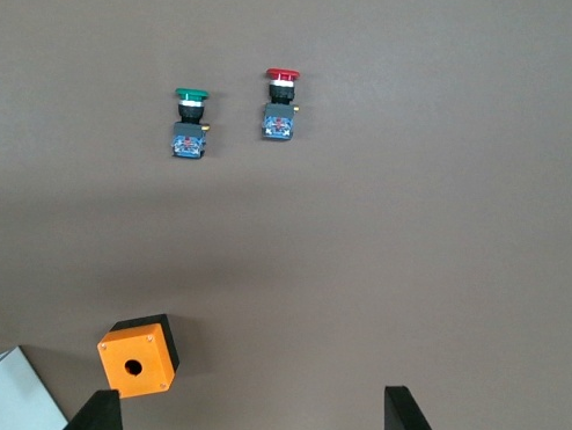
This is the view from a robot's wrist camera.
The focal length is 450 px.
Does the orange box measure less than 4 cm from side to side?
No
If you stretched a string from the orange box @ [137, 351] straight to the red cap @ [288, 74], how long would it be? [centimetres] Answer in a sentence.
The segment joining the orange box @ [137, 351] and the red cap @ [288, 74] has a length of 37.7 cm.
